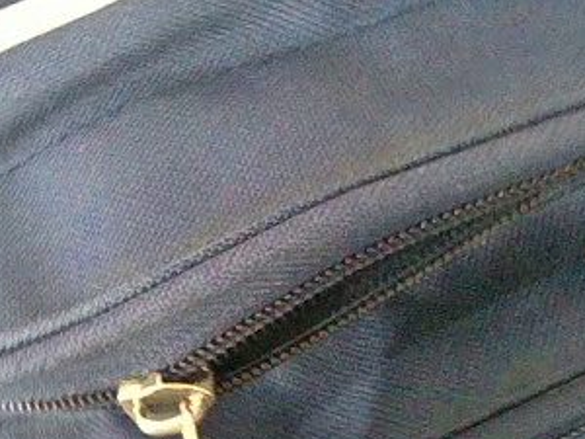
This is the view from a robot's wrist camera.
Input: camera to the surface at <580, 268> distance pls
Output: 14.9 cm
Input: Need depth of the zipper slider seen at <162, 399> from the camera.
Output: 12.6 cm
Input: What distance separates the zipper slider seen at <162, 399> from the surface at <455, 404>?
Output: 5.5 cm
